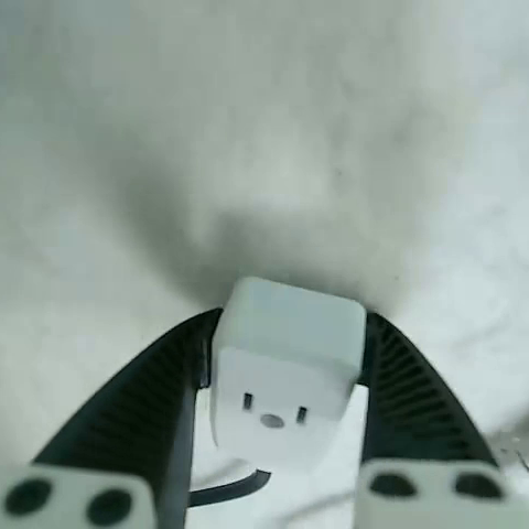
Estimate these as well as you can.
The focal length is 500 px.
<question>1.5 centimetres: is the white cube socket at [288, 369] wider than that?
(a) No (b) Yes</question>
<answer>b</answer>
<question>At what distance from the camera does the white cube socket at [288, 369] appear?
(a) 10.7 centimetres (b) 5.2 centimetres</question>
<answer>a</answer>
